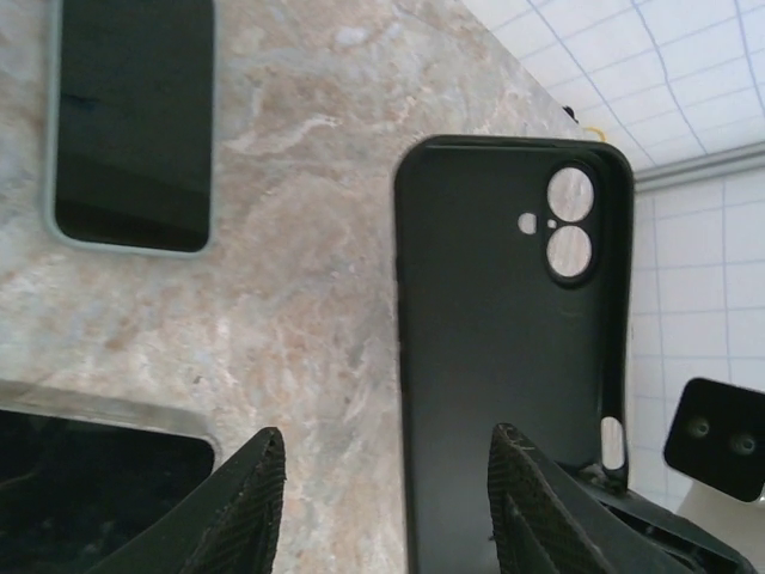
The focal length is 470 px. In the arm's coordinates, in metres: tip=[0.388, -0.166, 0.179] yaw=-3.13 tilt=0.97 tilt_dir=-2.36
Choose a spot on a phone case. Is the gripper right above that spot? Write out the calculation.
Phone case: pixel (516, 343)
Spot straight below the gripper: (116, 397)
Gap right in the image ~ 0.060 m
Gap up in the image ~ 0.022 m
Image right, in the arm's axes = (cos(yaw), sin(yaw)) = (cos(-3.13), sin(-3.13)) = (-1.000, -0.012)
Image up, in the arm's axes = (-sin(yaw), cos(yaw)) = (0.012, -1.000)
Move = gap right * image right + gap up * image up = 0.060 * (-1.000, -0.012) + 0.022 * (0.012, -1.000) = (-0.060, -0.023) m
New position = tip + move = (0.388, -0.166) + (-0.060, -0.023) = (0.328, -0.189) m
Distance to move = sqrt((-0.060)**2 + (-0.023)**2) = 0.064 m
Lined up (within 0.02 m)? 0.064 >= 0.02, so no
